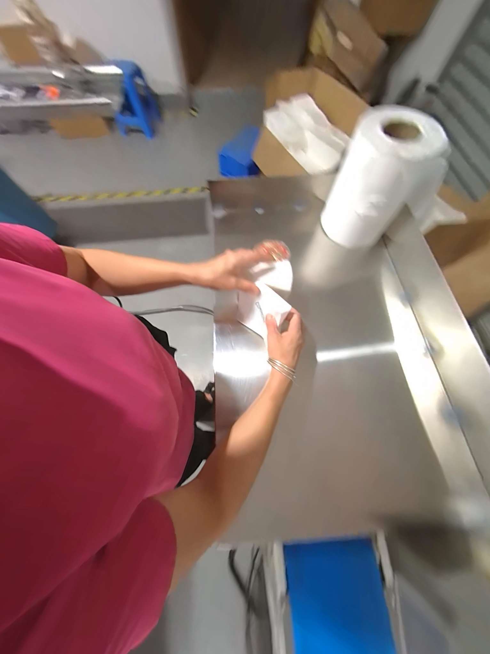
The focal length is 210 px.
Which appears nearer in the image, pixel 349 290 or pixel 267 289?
pixel 267 289

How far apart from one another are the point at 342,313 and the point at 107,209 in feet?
7.665

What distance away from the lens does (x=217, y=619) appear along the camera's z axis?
0.833 metres

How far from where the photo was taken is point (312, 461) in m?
0.574

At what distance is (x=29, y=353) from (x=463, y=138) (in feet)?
7.167

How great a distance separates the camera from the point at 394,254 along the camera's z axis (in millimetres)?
605

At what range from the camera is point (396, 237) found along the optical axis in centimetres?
57.1

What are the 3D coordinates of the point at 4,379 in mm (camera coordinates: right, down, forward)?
(-156, 34, 134)

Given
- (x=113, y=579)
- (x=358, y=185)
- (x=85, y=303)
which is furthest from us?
(x=358, y=185)

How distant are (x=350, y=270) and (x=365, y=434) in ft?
1.570

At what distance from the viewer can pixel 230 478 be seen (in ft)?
0.910

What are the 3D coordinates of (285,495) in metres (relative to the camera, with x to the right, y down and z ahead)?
(0.103, 0.427, 0.524)

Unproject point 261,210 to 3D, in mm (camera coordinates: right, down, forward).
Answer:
(52, -373, 660)

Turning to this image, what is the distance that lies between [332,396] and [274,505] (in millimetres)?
324

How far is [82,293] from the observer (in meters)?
0.235

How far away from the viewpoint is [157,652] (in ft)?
2.637

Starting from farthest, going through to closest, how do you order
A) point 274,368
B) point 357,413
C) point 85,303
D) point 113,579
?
1. point 357,413
2. point 274,368
3. point 85,303
4. point 113,579

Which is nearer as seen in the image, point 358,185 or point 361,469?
point 358,185

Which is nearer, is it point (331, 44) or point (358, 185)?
point (358, 185)

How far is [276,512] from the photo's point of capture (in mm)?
496

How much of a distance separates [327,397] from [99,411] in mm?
618

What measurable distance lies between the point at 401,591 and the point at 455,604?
67mm

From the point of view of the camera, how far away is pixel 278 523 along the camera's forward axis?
0.477 m
